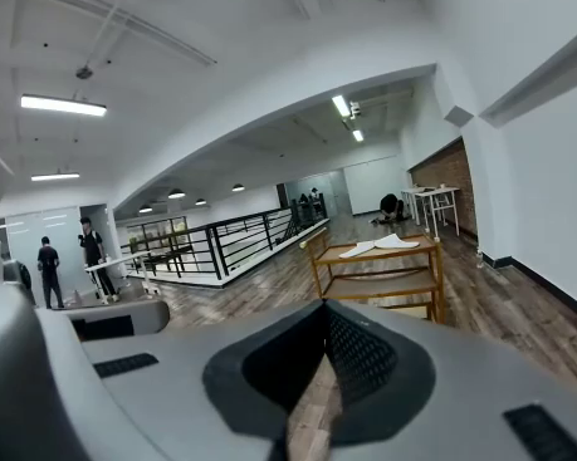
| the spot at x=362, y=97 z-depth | 3.22 metres |
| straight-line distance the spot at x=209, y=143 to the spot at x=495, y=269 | 3.79 metres |
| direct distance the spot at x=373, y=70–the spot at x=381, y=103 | 2.31 metres |
